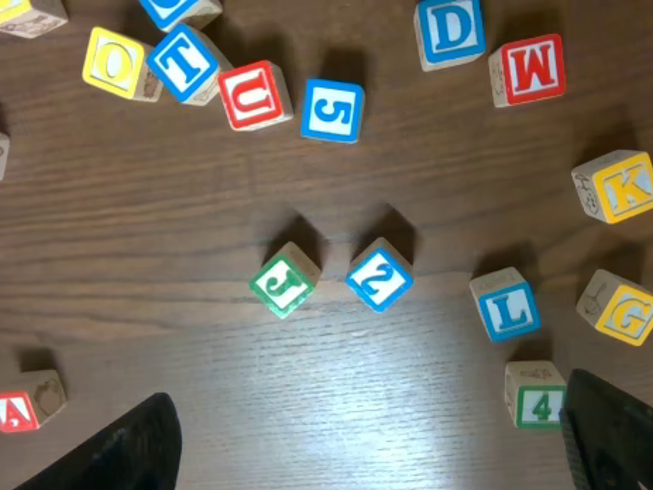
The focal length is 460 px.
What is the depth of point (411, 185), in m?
0.280
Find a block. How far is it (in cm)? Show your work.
Location: (619, 308)
Edge pixels: (607, 334), (633, 282)
Size in pixels = sqrt((633 - 607)**2 + (334 - 282)**2) = 58 px
True size ~ 3.3 cm
Depth = focal length * true size / size in pixels = 460 * 3.3 / 58 = 26.2 cm
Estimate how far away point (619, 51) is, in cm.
25.3
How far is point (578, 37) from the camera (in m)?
0.253
